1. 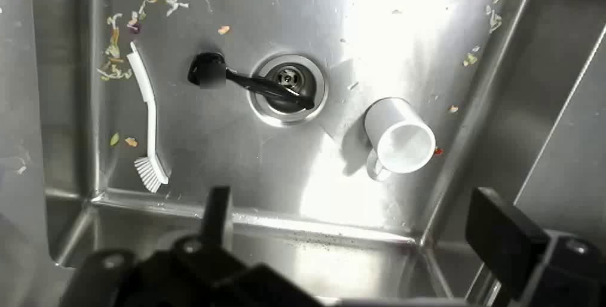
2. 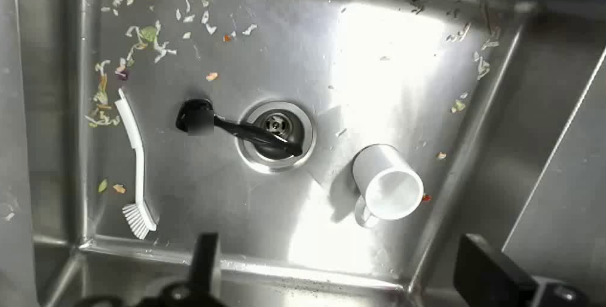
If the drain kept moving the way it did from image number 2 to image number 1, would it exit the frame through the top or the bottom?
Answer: the top
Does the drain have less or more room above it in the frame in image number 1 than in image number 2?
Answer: less
